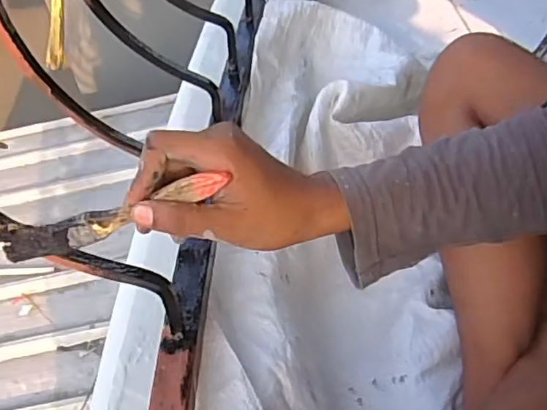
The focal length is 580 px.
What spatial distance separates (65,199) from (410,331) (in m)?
2.040

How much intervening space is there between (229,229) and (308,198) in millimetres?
57

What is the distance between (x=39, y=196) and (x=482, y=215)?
2.253 meters

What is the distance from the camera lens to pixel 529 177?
15.81 inches

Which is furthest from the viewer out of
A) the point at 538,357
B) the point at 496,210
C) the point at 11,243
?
the point at 538,357

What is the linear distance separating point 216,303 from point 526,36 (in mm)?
843

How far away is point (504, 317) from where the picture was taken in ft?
1.803

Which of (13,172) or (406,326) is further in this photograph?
(13,172)

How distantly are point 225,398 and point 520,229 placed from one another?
10.38 inches

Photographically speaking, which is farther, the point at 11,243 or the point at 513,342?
the point at 513,342

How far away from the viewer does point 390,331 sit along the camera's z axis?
0.615 metres

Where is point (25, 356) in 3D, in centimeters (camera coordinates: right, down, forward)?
(-81.4, 49.8, 190.0)

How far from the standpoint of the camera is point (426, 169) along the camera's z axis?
40.3cm

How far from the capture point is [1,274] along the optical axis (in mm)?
2130

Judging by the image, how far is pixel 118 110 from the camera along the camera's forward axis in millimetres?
2768

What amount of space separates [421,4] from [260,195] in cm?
92.7

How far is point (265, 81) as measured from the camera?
2.517ft

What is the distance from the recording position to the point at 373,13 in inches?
45.20

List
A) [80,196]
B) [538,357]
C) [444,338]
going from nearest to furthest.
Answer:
[538,357] < [444,338] < [80,196]

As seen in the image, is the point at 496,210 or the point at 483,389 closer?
the point at 496,210

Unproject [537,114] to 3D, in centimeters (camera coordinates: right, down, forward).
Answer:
(19.8, -6.8, 43.0)

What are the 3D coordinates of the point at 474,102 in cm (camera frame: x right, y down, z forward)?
(20.5, -10.4, 58.6)

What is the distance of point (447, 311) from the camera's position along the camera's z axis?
59.9 cm
